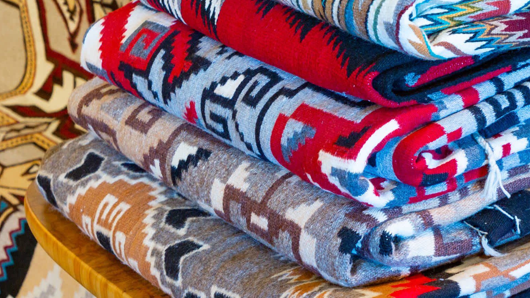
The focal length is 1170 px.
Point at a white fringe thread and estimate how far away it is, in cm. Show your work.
Pixel: (492, 173)
Edges: (478, 133), (497, 198)
Size in pixels = sqrt((497 - 478)^2 + (198 - 133)^2) = 68 px
True size: about 6.5 cm
Depth = focal length * true size / size in pixels = 1170 * 6.5 / 68 = 111.8 cm
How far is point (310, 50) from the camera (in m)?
1.149
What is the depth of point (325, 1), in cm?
110.6
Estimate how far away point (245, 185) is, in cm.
122.5
